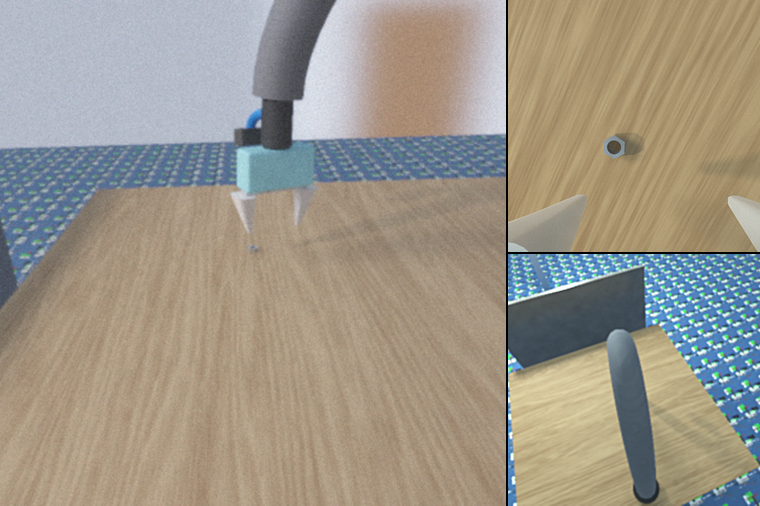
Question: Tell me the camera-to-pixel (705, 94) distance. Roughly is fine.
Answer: 5 inches

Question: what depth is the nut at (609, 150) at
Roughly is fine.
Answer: 6 inches

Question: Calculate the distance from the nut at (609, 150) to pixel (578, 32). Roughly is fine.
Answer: 3 inches

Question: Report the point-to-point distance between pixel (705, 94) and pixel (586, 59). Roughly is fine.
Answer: 3 inches

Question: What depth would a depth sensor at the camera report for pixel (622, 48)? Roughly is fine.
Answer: 5 inches

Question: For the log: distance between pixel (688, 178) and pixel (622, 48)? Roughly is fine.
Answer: 4 inches

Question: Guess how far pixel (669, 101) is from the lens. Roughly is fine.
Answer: 5 inches

